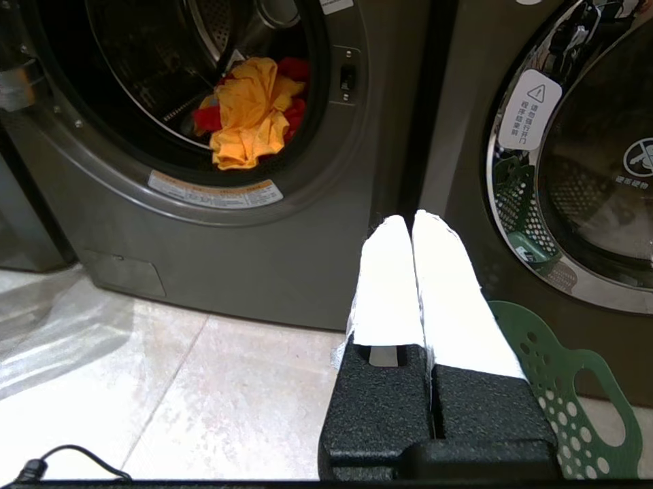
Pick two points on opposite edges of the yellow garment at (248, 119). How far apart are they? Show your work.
Actual span ≈ 20.1 cm
Endpoints: (232, 167), (269, 58)
Apparent span = √((269 - 232)² + (167 - 58)²) = 115 px
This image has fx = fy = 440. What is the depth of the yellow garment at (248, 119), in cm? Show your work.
Depth = focal length × actual span / apparent span = 440 × 20.1 / 115 = 76.9 cm
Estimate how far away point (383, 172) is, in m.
0.677
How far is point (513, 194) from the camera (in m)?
0.607
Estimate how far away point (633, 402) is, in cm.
88.1
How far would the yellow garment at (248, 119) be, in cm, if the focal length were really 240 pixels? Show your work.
Depth = focal length × actual span / apparent span = 240 × 20.1 / 115 = 41.9 cm
